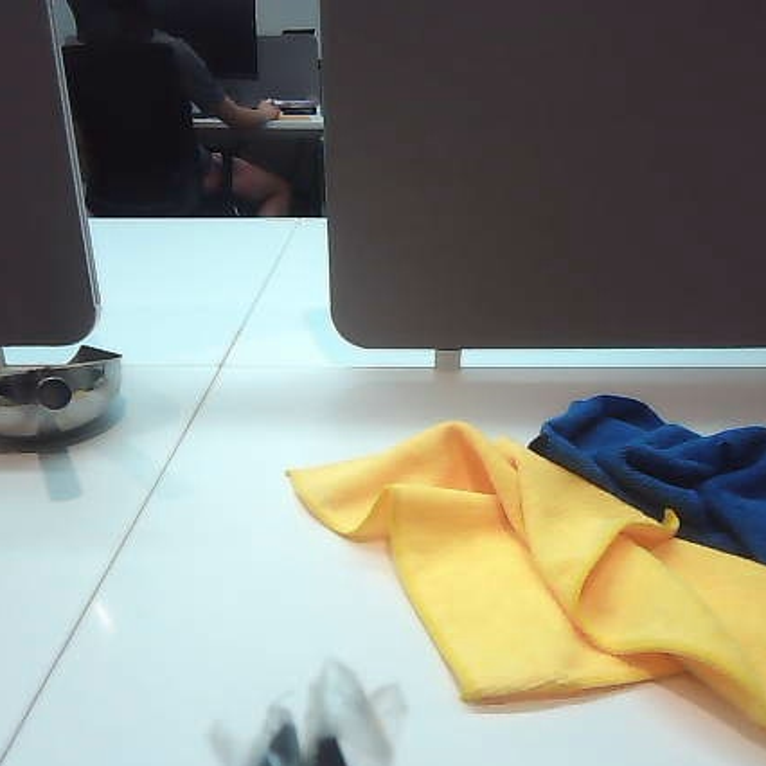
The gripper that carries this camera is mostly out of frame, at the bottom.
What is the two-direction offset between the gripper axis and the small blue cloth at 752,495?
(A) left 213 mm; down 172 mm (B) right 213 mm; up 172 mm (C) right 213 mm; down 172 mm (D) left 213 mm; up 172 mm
(C) right 213 mm; down 172 mm

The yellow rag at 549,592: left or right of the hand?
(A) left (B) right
(B) right

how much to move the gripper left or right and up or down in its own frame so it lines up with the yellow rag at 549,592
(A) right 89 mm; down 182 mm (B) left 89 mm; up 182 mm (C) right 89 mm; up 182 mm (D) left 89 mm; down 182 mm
(A) right 89 mm; down 182 mm

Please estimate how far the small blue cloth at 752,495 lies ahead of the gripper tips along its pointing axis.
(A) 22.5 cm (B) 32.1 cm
(B) 32.1 cm

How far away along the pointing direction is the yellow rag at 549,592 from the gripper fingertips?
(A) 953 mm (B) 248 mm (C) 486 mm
(B) 248 mm

